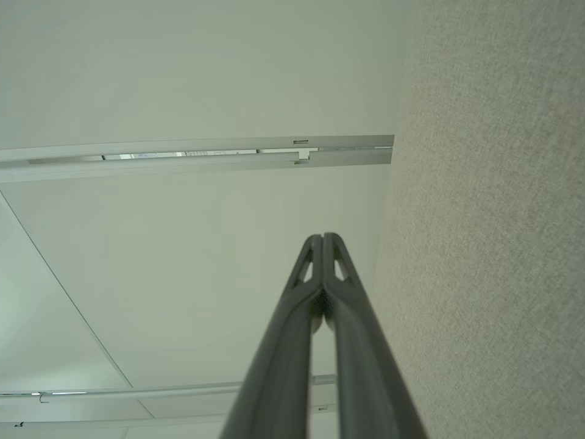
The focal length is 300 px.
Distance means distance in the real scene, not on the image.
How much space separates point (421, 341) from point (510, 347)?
13.8 centimetres

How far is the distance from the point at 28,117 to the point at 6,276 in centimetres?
50.3

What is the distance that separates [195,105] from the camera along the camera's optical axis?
62.0cm

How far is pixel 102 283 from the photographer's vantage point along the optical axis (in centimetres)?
87.0

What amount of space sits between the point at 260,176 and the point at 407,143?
16.88 inches

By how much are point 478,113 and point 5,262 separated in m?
1.123

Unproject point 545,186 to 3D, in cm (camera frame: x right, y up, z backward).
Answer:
(12.9, 1.7, -14.2)

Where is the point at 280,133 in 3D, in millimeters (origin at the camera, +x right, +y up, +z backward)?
(-25, 187, -650)

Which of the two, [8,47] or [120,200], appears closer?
[8,47]

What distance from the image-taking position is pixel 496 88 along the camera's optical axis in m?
0.174

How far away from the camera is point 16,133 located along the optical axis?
0.652 m

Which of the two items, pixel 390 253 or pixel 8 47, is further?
pixel 8 47

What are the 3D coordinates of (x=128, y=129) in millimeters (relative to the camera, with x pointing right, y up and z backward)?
(-344, 190, -647)

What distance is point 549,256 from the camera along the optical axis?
0.141 m

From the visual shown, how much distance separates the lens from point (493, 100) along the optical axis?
0.177m

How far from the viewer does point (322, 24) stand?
0.542m

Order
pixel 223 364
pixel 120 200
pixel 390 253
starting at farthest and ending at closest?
pixel 223 364 → pixel 120 200 → pixel 390 253

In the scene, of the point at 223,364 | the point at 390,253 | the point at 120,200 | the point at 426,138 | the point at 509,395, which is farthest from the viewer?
the point at 223,364

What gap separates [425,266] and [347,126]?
0.440 meters

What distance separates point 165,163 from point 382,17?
534mm

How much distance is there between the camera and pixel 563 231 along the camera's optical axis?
13.3 centimetres

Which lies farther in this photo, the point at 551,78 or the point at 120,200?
the point at 120,200

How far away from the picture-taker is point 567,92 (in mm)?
127
